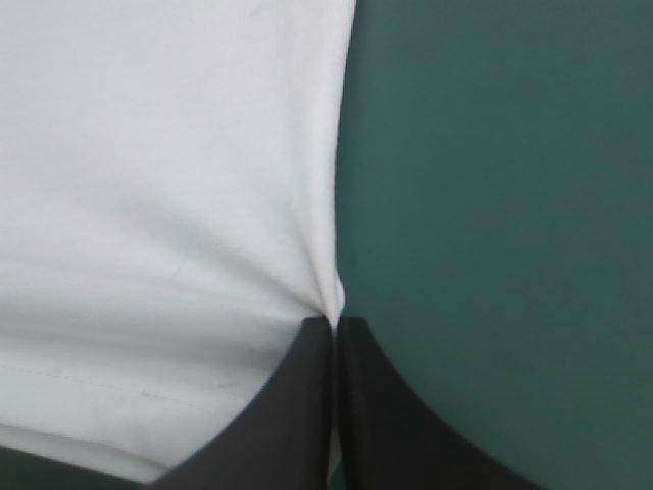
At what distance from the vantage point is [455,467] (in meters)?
0.063

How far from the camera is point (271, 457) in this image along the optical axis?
0.066 meters

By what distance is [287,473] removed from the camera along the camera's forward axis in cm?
6.2

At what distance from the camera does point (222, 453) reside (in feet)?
0.221

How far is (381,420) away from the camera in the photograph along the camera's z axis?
0.250 feet

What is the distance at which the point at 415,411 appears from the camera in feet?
0.260

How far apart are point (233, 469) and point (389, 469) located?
19 mm

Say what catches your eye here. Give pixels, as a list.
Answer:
- fabric [164,184]

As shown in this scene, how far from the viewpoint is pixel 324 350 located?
0.333 feet

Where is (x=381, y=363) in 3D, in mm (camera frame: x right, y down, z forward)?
(11, 27, 95)

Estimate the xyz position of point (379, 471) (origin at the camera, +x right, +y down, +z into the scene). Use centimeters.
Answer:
(0.7, 3.1, 6.2)

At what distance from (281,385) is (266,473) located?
0.026 m

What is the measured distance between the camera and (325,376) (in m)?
0.097
